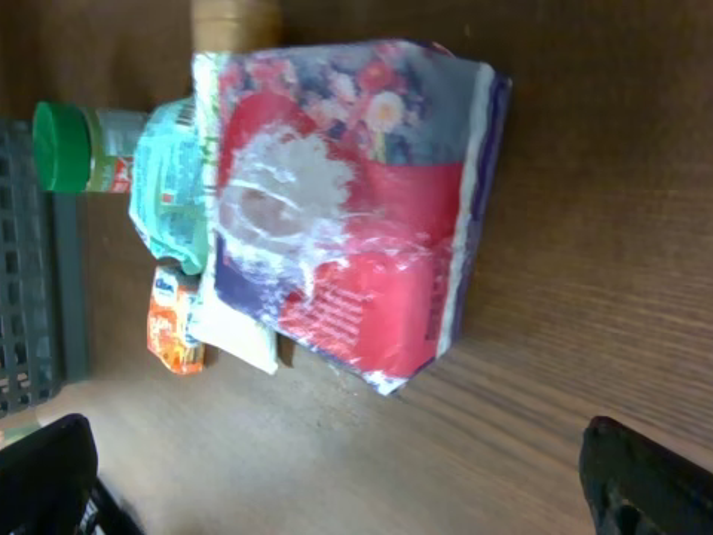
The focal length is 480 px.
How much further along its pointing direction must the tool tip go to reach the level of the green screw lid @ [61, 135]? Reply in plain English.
Projected onto the approach axis, the distance from the fingertips to the green screw lid @ [61, 135] comes to 0.279 metres.
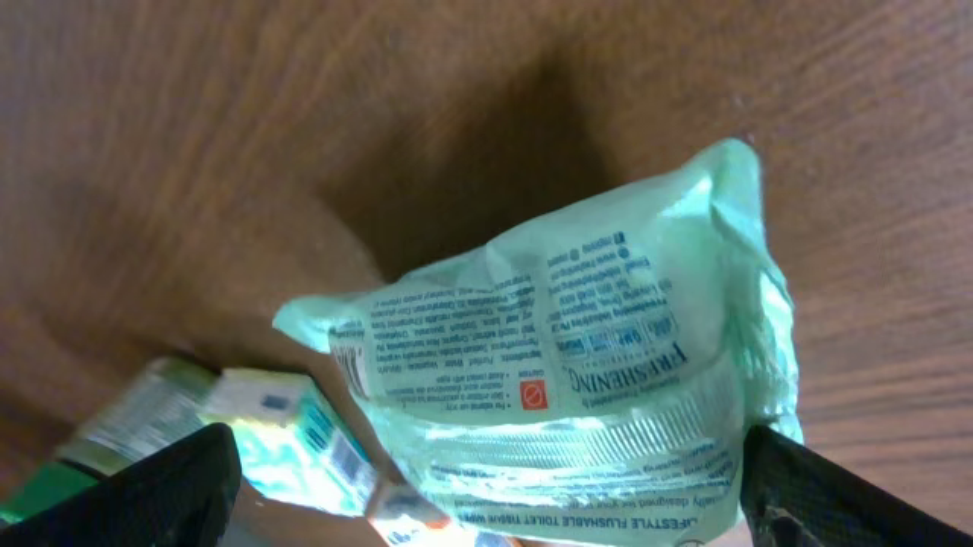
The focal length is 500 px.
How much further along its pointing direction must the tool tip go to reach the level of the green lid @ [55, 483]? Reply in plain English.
Projected onto the approach axis, the distance from the fingertips to the green lid @ [55, 483] comes to 0.067 metres.
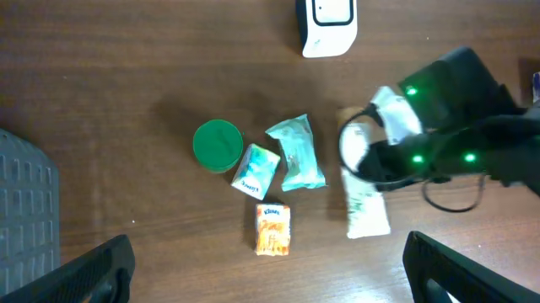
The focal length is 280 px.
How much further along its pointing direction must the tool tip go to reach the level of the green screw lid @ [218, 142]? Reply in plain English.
Projected onto the approach axis, the distance from the fingertips to the green screw lid @ [218, 142] comes to 0.259 metres.
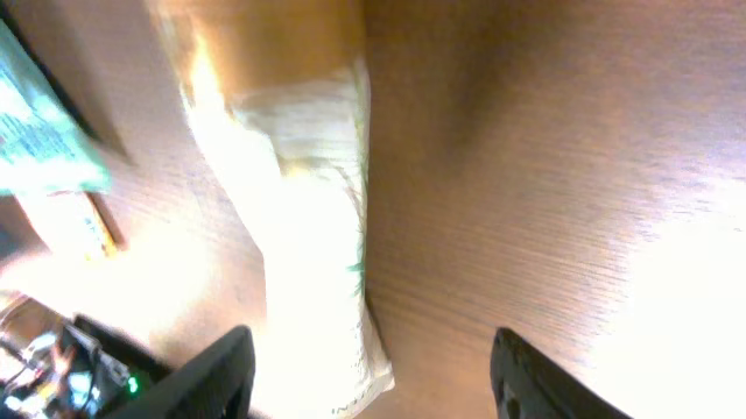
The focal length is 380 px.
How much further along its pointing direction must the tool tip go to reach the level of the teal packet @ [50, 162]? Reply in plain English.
Projected onto the approach axis, the distance from the fingertips to the teal packet @ [50, 162] comes to 0.122 metres.
